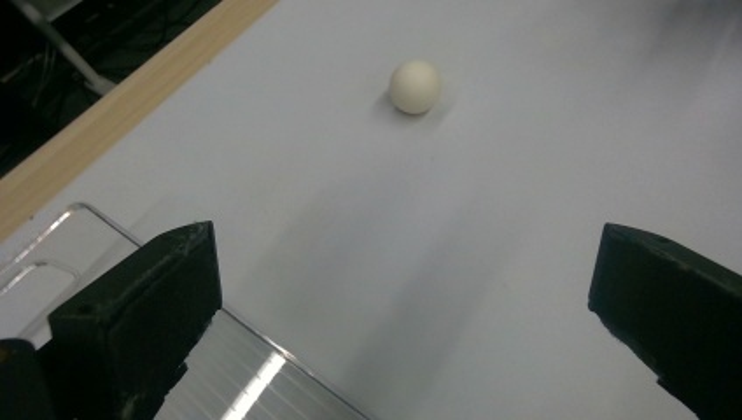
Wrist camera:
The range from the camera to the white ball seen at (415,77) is 281 mm.
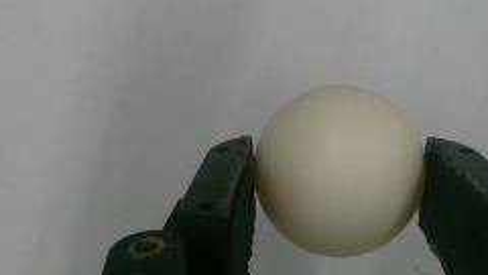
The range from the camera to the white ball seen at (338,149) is 85 mm.
